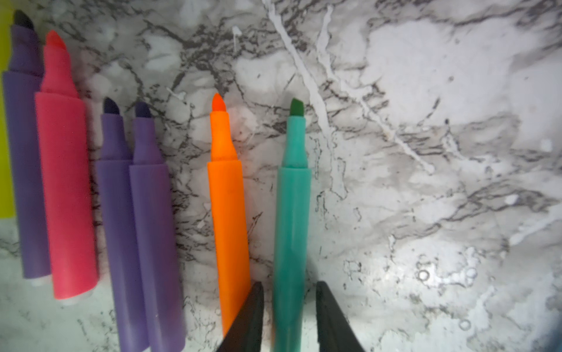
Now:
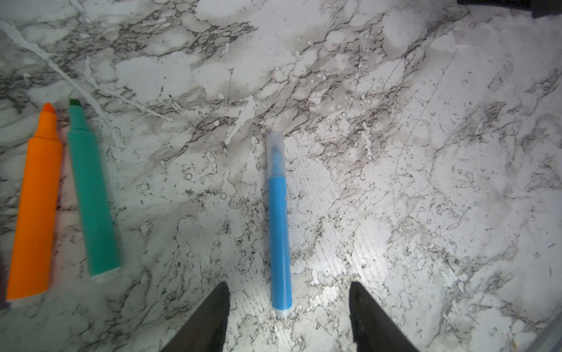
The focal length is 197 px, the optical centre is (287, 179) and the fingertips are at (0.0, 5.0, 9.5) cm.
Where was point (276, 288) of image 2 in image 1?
out of view
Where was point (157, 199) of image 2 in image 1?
[366, 291]
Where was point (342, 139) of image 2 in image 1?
out of view
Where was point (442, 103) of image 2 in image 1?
out of view
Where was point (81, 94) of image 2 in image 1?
[304, 85]
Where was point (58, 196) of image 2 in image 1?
[248, 240]
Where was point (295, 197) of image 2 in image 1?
out of view
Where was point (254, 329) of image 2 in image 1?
out of view
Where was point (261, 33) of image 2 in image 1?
out of view
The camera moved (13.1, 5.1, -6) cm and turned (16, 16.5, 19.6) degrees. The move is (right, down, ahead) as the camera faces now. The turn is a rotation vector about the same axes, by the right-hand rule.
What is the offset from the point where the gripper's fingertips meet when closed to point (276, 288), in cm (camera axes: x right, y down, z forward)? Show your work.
Same point in image 1: out of view, so can't triangulate
Estimated depth ≈ 14.7 cm
Right of the camera ≈ -0.8 cm
Down from the camera ≈ 7.7 cm
From the fingertips = (right, down, depth) − fingertips = (-0.8, 7.7, 14.7) − (0.0, 5.0, 9.5) = (-0.8, 2.7, 5.2) cm
Would closing now pinch that exact spot? no
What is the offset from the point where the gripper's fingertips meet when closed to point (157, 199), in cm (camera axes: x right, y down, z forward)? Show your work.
Same point in image 1: (366, 291)
Lens distortion: small
Corrected for the turn = (366, 291) rotated by (-16, -16.5, -19.6) degrees = (360, 331)
Shift in x = 360 − 157 = 203 px
Pixels from centre = 360 − 287 = 73 px
Depth = (focal length × move right − pixels from centre × move ahead) / shift = (197 × 13.1 − 73 × (-6)) / 203 = (2580.7 − (-438)) / 203 = 3018.7 / 203 = 14.9 cm
Right of the camera = (x − centre x) × depth / focal length = (157 − 287) × 14.9 / 197 = -9.8 cm
Down from the camera = (y − centre y) × depth / focal length = (199 − 179) × 14.9 / 197 = 1.5 cm
From the fingertips = (right, down, depth) − fingertips = (-9.8, 1.5, 14.9) − (0.0, 5.0, 9.5) = (-9.8, -3.5, 5.4) cm
Would closing now pinch that exact spot? no
